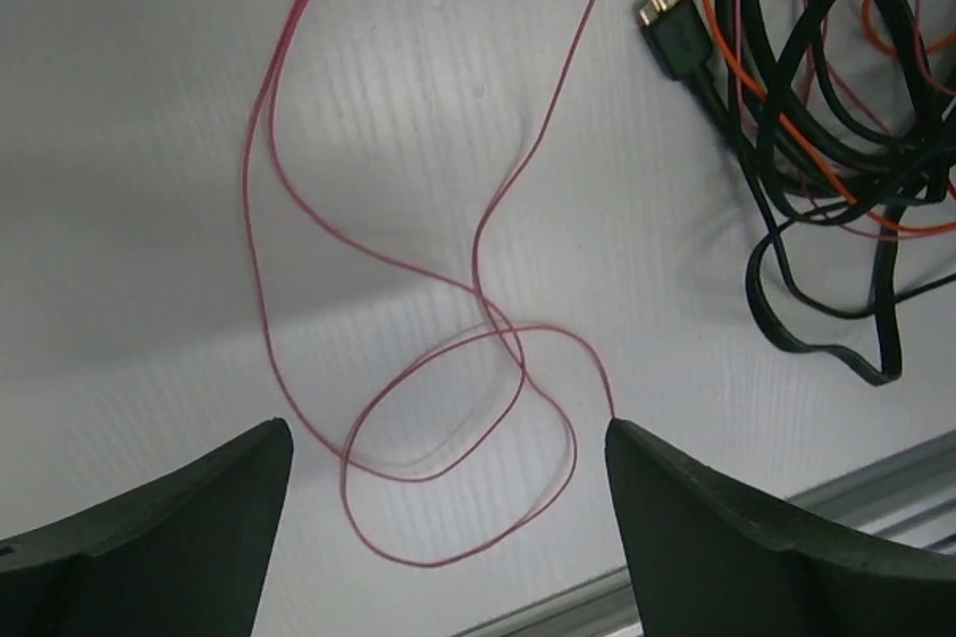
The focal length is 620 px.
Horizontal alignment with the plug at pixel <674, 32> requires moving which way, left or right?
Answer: Right
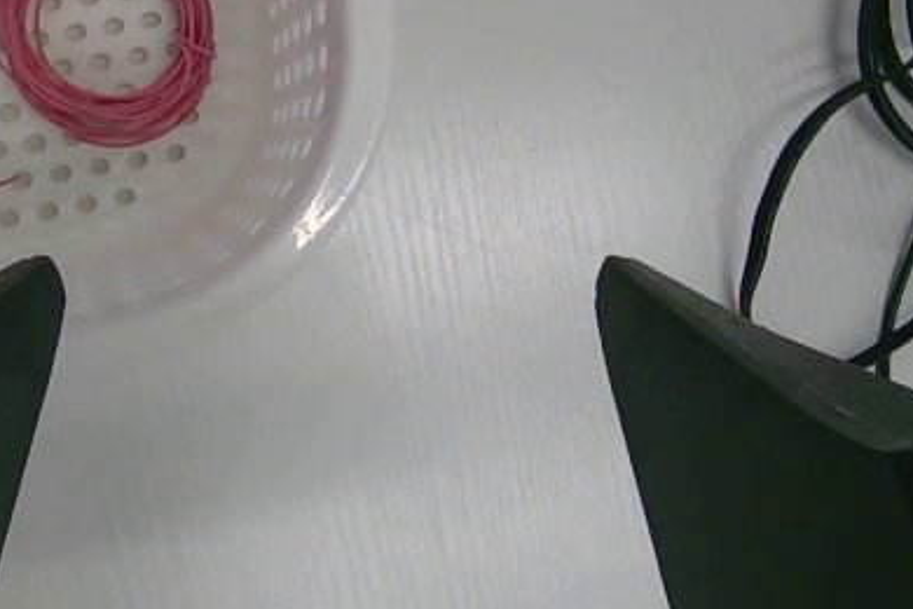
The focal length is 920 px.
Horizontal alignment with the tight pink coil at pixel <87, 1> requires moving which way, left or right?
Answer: Left
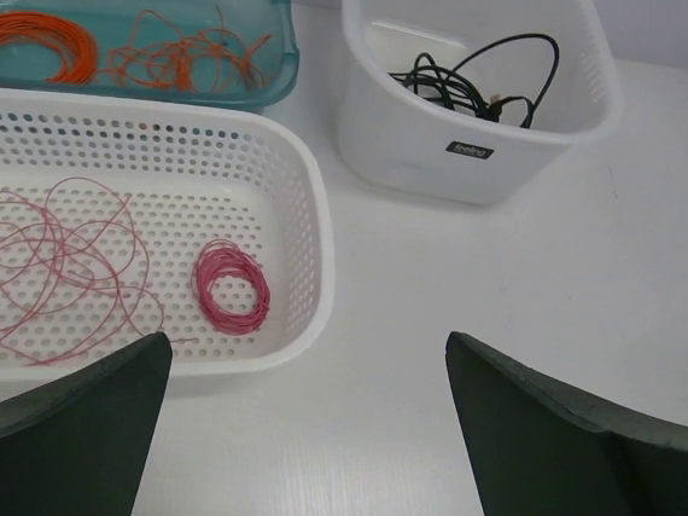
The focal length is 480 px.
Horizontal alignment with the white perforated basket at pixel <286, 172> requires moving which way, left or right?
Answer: Left
